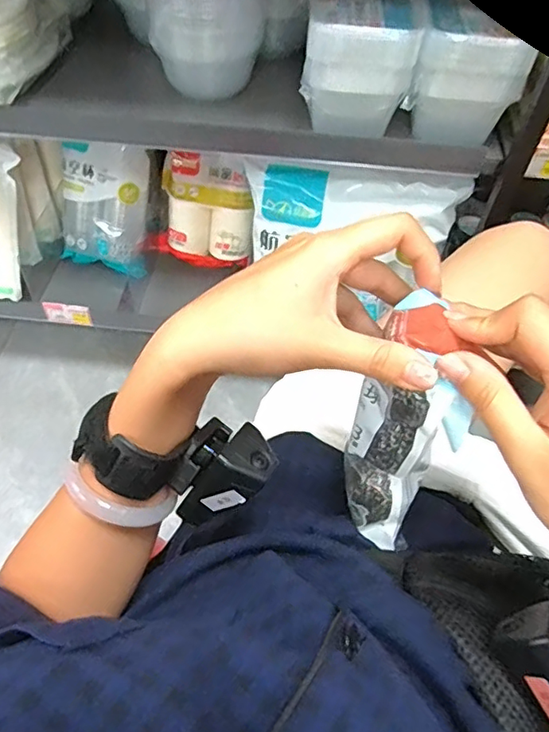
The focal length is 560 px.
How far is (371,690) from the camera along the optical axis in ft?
0.651

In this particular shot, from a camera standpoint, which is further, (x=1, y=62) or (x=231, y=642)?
(x=1, y=62)

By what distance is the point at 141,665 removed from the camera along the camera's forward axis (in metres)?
0.186

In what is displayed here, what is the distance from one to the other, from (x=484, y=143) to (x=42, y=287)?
66.5cm

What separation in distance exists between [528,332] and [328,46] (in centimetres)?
47.1

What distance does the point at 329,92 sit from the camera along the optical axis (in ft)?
2.012

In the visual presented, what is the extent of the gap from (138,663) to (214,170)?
0.737 m

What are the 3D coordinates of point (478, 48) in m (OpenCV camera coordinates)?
(0.201, -0.314, 0.564)

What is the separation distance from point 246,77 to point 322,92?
143mm

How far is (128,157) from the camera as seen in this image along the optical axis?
0.816 m

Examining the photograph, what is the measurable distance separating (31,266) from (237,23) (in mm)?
492

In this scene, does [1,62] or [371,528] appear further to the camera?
[1,62]

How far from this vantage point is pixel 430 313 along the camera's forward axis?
10.47 inches

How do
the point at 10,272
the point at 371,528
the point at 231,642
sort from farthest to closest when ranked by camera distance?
1. the point at 10,272
2. the point at 371,528
3. the point at 231,642

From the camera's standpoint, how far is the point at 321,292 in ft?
0.837

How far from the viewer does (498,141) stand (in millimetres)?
645

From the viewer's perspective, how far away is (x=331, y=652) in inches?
8.02

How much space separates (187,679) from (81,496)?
141mm

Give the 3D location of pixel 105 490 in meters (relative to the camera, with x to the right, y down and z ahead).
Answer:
(-0.089, 0.065, 0.287)

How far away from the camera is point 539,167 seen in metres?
0.649

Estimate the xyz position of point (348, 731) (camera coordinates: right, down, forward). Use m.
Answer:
(0.025, 0.121, 0.183)

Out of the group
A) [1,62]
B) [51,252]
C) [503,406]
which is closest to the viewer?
[503,406]
